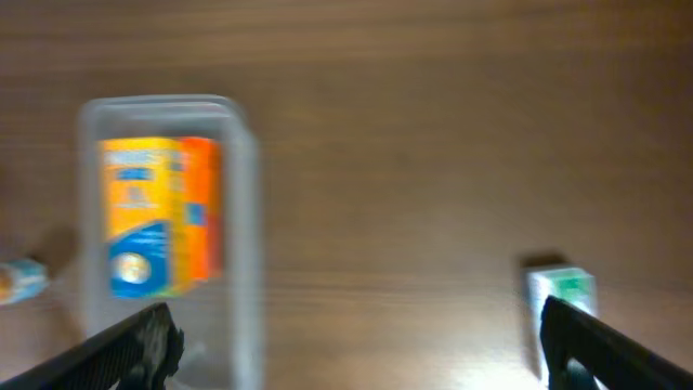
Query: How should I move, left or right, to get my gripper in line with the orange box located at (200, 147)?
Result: I'm going with left.
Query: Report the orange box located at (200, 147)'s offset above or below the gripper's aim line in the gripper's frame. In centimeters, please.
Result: The TCP, moving up or down in the tool frame to center on the orange box located at (200, 147), needs to go 3.2 cm down.
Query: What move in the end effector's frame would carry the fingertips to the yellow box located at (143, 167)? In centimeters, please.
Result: It's 17.9 cm to the left, 3.6 cm down and 21.8 cm forward.
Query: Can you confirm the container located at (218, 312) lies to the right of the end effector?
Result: no
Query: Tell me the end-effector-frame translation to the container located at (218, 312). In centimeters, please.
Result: Using the gripper's own axes, the move from the fingertips to the container located at (218, 312) is 14.2 cm to the left, 21.4 cm down and 23.0 cm forward.
